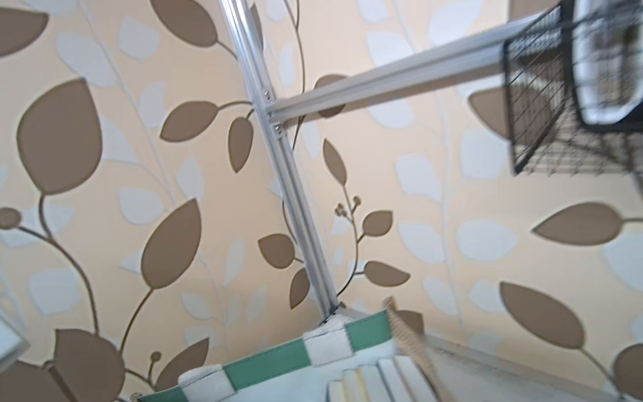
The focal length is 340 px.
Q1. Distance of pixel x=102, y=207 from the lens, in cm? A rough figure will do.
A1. approximately 51 centimetres

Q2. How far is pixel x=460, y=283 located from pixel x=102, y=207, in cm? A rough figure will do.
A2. approximately 56 centimetres

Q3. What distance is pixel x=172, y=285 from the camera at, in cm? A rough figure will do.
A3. approximately 57 centimetres

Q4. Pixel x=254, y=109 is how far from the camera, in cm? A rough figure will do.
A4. approximately 69 centimetres

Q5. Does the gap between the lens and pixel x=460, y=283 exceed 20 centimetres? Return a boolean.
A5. true

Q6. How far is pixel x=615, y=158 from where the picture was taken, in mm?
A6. approximately 352 millimetres

